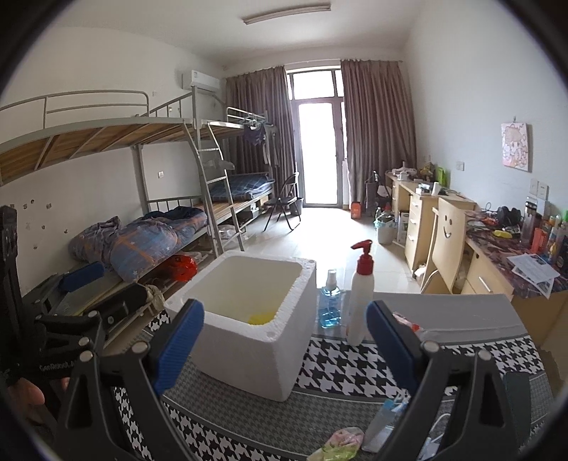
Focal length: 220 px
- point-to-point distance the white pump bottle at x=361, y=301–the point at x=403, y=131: 3.7 meters.
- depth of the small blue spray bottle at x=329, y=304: 0.4 meters.
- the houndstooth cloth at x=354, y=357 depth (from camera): 0.3 meters.
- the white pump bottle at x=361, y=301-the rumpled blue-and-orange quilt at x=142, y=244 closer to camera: The white pump bottle.
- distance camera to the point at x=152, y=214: 2.1 meters.
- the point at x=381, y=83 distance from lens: 2.7 meters.
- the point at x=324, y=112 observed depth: 3.3 meters.
